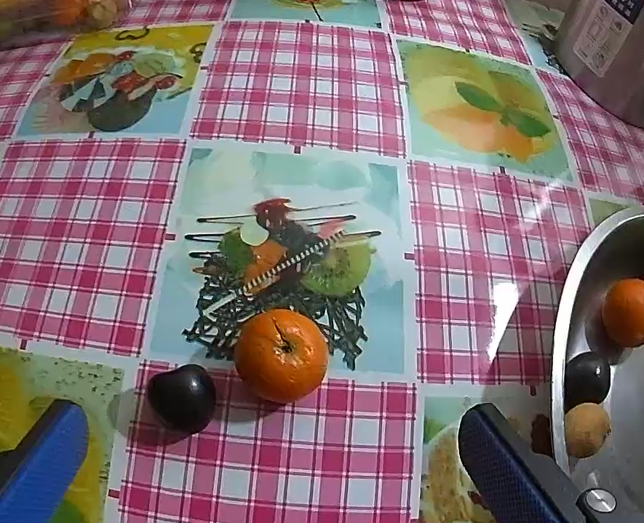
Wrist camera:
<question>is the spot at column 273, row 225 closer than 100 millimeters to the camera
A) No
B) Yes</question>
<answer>A</answer>
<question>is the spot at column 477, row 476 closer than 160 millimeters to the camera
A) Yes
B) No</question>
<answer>A</answer>
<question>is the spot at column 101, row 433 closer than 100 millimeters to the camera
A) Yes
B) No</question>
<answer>B</answer>
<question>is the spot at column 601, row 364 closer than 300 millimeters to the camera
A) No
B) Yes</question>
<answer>B</answer>
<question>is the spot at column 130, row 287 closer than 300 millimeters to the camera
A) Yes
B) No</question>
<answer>A</answer>
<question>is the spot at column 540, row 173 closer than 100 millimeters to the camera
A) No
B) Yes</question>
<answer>A</answer>
